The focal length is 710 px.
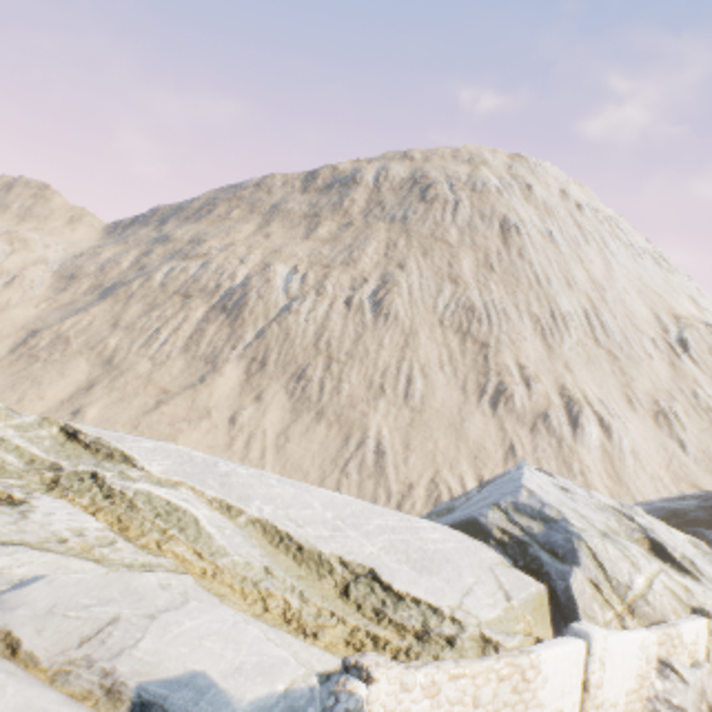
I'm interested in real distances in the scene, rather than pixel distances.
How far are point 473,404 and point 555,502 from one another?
31088 millimetres

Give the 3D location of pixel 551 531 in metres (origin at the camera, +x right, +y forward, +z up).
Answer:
(5.92, 21.41, -5.31)

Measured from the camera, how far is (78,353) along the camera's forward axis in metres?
60.6

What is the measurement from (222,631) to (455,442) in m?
42.1

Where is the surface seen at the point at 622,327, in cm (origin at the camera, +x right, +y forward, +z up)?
(2605, 6867, 278)

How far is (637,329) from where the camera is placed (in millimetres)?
69326

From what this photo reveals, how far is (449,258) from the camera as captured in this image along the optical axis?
239ft

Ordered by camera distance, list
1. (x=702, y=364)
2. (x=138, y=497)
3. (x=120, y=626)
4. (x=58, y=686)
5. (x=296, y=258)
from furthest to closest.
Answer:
1. (x=296, y=258)
2. (x=702, y=364)
3. (x=138, y=497)
4. (x=120, y=626)
5. (x=58, y=686)

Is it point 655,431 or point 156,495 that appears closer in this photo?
point 156,495

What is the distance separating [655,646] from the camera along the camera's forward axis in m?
16.9

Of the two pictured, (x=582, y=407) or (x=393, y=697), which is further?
(x=582, y=407)

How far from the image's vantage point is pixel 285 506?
1734cm

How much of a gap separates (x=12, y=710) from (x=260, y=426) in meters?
44.3

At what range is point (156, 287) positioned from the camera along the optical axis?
71357 mm

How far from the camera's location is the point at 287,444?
164 feet

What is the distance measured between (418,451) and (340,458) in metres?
5.52

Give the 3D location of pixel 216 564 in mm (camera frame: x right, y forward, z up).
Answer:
(-2880, 14853, -4331)

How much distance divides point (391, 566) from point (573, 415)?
40236 mm

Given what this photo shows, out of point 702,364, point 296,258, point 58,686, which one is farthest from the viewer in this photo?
point 296,258

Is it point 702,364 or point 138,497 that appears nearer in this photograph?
point 138,497

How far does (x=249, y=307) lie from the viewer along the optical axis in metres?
64.8

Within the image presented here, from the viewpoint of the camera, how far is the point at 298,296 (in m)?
66.7

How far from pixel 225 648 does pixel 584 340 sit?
197 feet
